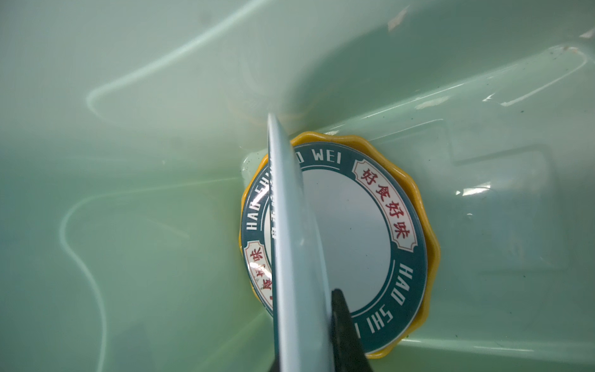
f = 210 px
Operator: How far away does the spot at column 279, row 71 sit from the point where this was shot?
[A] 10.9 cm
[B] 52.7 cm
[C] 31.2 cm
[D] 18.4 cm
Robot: A
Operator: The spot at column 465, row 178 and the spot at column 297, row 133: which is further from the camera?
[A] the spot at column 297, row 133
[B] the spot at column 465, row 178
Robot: A
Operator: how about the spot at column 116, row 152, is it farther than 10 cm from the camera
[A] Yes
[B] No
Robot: A
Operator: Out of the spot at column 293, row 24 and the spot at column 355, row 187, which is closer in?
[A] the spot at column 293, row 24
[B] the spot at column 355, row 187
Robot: A
